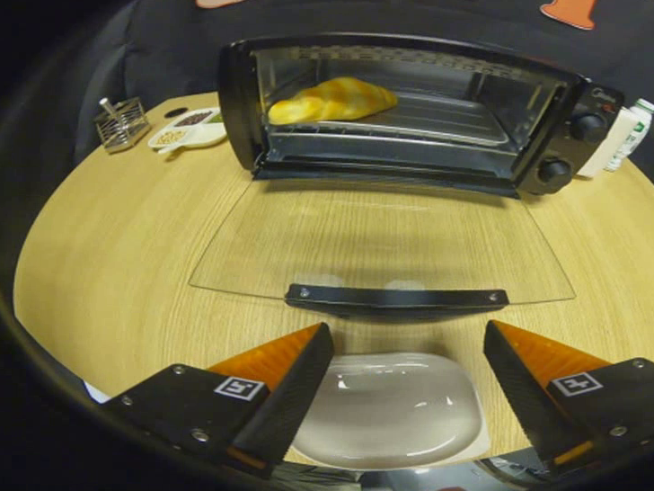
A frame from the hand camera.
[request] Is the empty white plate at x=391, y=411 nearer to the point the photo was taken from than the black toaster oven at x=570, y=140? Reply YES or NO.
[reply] YES
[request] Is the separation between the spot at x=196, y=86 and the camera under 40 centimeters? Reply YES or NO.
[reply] NO
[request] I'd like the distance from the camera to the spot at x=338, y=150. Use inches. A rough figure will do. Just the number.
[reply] 11
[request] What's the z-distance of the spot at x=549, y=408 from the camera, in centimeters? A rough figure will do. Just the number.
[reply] 6
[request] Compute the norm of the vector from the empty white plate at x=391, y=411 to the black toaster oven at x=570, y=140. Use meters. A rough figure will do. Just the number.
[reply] 0.31
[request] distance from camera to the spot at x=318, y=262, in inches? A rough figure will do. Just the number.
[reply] 10
